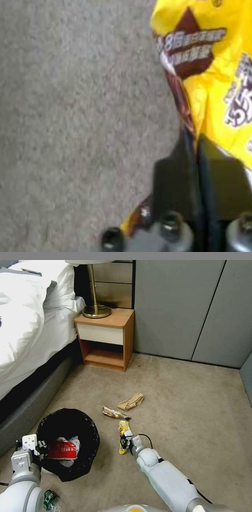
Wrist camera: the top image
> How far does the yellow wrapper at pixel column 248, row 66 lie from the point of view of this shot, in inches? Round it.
About 5 in from the camera.
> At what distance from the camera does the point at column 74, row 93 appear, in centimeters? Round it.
It's 16 cm away.
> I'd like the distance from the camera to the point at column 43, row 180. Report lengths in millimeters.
Approximately 144 mm.
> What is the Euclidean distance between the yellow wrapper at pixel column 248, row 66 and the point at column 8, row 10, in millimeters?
I'd say 145 mm.
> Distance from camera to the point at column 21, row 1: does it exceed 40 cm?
No
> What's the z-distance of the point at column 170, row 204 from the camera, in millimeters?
100 mm.
